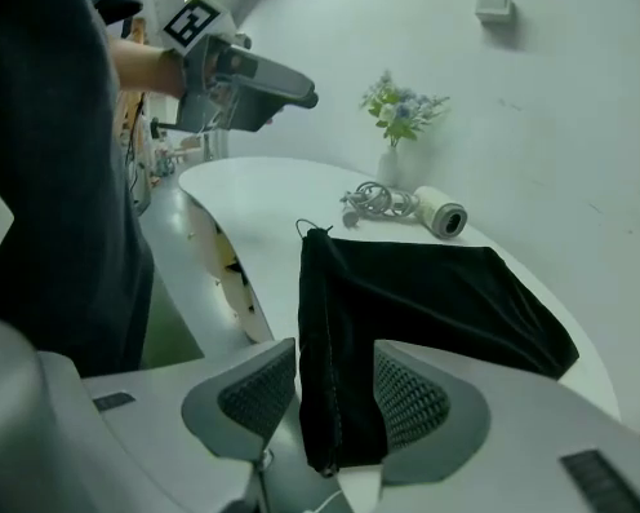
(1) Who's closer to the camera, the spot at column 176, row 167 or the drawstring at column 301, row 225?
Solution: The drawstring at column 301, row 225
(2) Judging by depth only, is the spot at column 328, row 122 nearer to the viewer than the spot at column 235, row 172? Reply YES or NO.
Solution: NO
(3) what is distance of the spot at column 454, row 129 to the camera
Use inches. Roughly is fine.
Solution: 15in
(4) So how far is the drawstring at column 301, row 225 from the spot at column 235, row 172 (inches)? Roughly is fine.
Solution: 17in
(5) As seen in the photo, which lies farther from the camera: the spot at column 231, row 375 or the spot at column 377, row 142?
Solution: The spot at column 377, row 142
